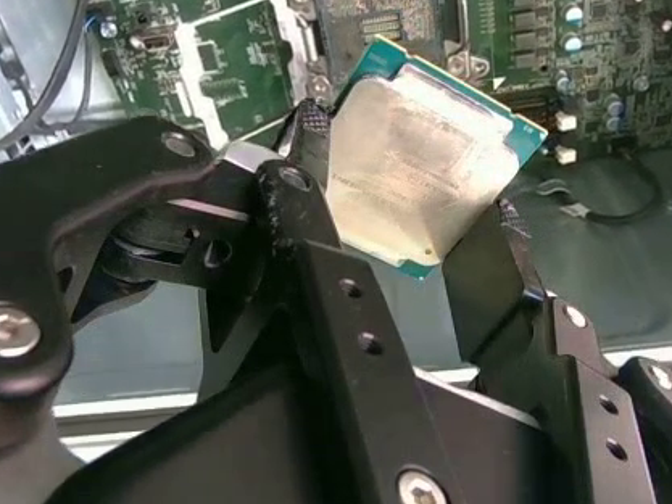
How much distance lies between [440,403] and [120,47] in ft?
0.967

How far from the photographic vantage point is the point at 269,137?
0.349 metres

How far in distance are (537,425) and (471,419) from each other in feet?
0.045

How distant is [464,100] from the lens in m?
0.136

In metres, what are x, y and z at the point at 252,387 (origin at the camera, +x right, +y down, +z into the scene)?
(-0.010, 0.016, 0.075)

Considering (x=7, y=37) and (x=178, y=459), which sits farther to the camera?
(x=7, y=37)

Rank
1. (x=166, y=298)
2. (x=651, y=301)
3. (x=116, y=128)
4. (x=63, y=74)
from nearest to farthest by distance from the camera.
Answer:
(x=116, y=128) < (x=651, y=301) < (x=63, y=74) < (x=166, y=298)

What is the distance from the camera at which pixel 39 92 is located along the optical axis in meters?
0.354

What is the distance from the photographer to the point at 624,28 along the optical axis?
302 millimetres

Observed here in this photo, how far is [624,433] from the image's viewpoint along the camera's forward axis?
0.290ft

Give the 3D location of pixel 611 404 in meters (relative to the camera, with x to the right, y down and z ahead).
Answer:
(0.041, 0.023, 0.094)

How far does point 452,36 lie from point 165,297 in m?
0.193

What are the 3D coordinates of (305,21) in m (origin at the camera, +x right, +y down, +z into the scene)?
(-0.015, -0.111, 0.304)

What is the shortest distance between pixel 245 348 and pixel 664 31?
296 millimetres

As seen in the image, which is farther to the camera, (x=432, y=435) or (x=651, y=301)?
(x=651, y=301)

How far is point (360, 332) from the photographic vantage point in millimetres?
80

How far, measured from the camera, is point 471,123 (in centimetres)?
13.5

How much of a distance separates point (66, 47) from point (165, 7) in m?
0.053

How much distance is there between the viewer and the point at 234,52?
321mm

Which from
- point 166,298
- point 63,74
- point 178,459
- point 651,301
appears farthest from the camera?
point 166,298

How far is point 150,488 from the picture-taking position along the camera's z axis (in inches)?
2.31

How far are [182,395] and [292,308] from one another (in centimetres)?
18.6
